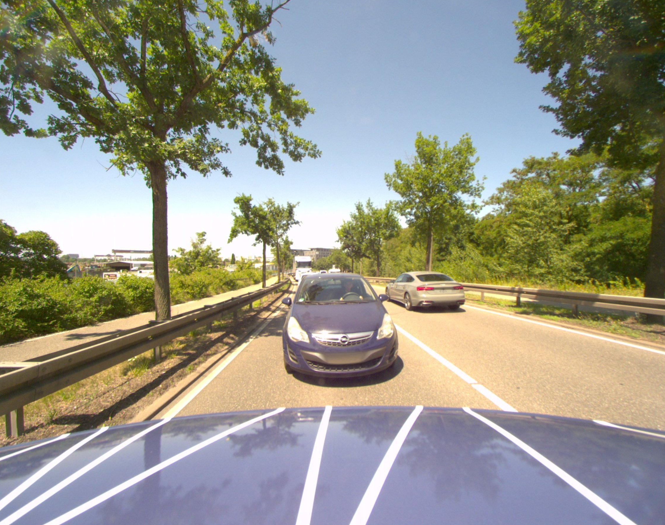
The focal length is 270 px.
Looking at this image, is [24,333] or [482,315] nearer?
[24,333]

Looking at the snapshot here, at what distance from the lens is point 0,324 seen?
5273mm

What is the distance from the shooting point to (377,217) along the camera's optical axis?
27.5 meters

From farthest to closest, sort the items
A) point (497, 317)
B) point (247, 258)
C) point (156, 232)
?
point (247, 258)
point (497, 317)
point (156, 232)

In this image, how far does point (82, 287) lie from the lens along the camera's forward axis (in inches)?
293

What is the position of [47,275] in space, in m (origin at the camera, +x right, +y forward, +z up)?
(-12.42, 11.52, -0.57)

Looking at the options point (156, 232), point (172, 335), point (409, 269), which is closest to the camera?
point (172, 335)

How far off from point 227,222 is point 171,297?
7.45 meters

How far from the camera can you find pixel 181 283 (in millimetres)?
12909

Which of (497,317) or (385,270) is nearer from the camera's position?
(497,317)

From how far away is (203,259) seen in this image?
22.3 m

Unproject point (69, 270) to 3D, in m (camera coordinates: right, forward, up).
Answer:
(-12.75, 12.84, -0.39)

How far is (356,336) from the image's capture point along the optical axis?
3.45 metres

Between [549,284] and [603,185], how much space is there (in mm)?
9208

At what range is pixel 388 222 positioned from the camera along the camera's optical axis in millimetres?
28095

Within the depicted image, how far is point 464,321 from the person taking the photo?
8032mm

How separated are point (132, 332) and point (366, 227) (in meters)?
24.0

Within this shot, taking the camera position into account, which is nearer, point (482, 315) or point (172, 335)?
point (172, 335)

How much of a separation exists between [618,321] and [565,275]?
13820mm

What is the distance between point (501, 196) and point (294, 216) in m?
20.2

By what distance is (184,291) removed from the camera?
42.5 ft

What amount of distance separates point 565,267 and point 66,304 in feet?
81.8

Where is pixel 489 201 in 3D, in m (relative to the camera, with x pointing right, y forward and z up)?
(14.65, 25.48, 5.65)
